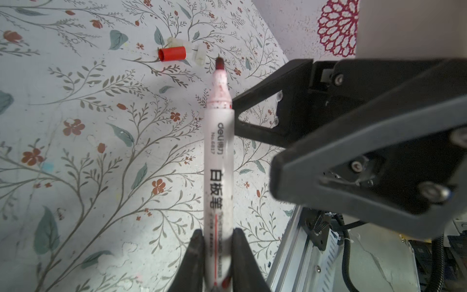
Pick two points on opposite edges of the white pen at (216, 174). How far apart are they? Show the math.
Actual size ≈ 1.5 cm
Edge pixels: (204, 174), (233, 174)
Size in pixels = 233 - 204 = 29 px
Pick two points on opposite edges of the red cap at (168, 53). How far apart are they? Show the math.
Actual size ≈ 4.0 cm
Edge pixels: (158, 55), (186, 52)
Size in pixels = sqrt((186 - 158)^2 + (55 - 52)^2) = 28 px
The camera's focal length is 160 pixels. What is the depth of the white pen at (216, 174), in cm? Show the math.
Depth = focal length * actual size / size in pixels = 160 * 1.5 / 29 = 8.3 cm
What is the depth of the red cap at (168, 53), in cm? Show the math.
Depth = focal length * actual size / size in pixels = 160 * 4.0 / 28 = 22.9 cm
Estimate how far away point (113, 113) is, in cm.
18.0
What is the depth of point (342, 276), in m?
0.315
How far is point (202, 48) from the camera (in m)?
0.294
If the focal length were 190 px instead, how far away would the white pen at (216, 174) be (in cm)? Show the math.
Depth = focal length * actual size / size in pixels = 190 * 1.5 / 29 = 9.8 cm
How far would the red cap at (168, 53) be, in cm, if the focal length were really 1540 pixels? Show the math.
Depth = focal length * actual size / size in pixels = 1540 * 4.0 / 28 = 220.0 cm
